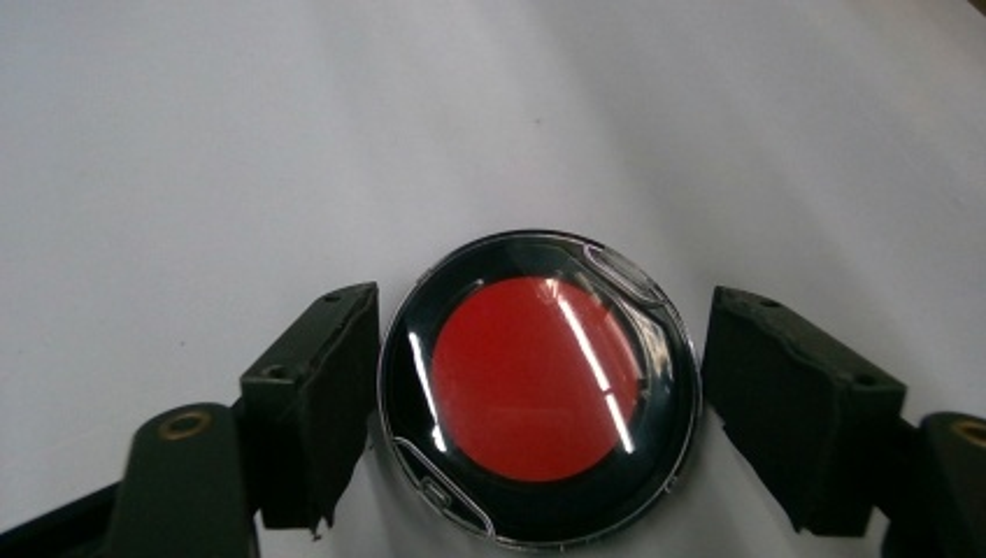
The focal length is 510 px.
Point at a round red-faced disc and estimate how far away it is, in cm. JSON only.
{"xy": [536, 373], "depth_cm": 9.9}
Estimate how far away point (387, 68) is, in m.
0.138
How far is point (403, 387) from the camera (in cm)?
8.9
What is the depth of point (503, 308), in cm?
10.4
